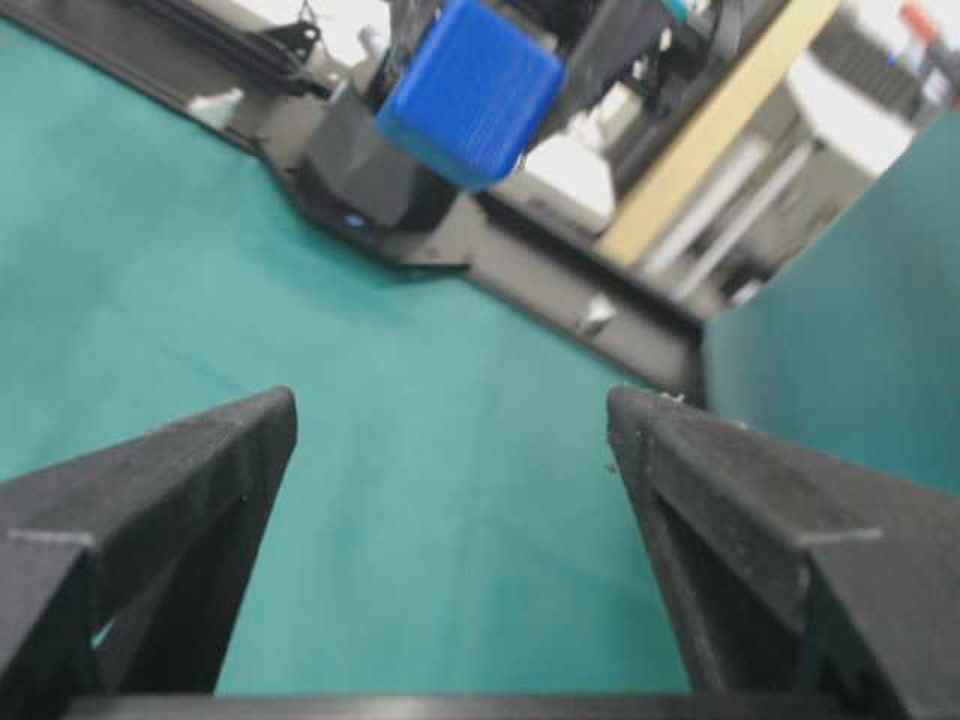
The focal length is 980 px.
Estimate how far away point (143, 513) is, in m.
0.100
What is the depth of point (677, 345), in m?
0.908
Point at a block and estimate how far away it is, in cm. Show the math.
Position in the image: (468, 89)
Opposite edges: (413, 58), (533, 134)
Span in the image = √((533 - 413)² + (134 - 58)²) = 142 px
True span ≈ 4.0 cm
Depth = focal length × true span / span in the image = 980 × 4.0 / 142 = 27.6 cm
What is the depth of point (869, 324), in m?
0.717
